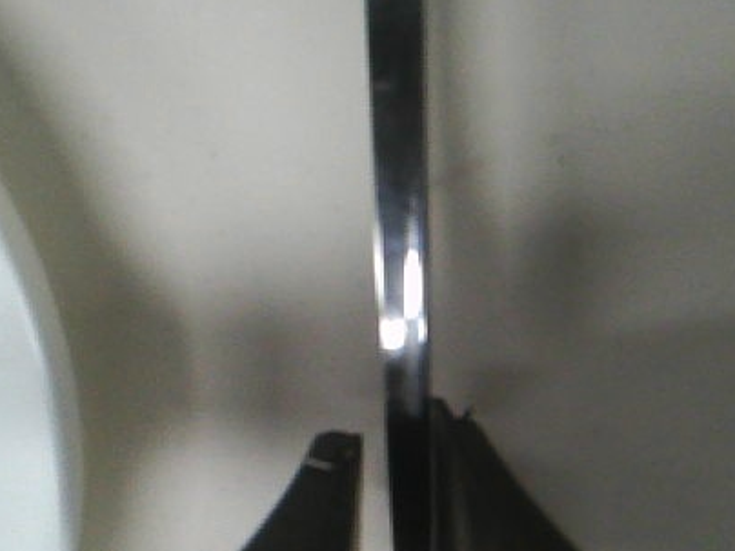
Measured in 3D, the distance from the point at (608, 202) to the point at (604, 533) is 51 millimetres.
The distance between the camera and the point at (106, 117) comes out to 134 millimetres.
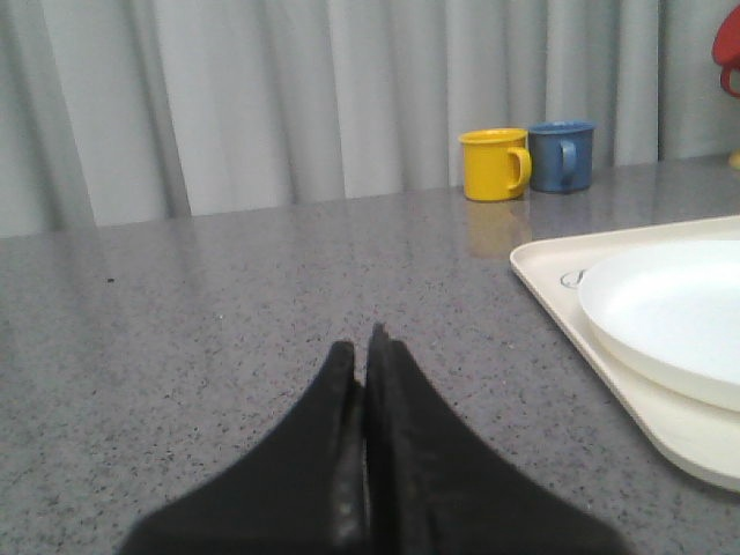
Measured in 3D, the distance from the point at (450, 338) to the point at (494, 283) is 86 millimetres.
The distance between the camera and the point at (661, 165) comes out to 693 millimetres.
